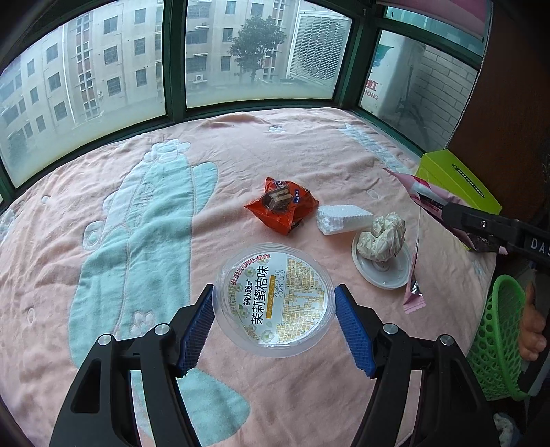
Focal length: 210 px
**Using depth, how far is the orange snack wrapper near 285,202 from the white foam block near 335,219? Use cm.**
~6.7cm

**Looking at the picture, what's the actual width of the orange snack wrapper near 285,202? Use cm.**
~6.2cm

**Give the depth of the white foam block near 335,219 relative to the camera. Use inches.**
~9.5in

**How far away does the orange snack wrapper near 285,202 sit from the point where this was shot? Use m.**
~0.268m

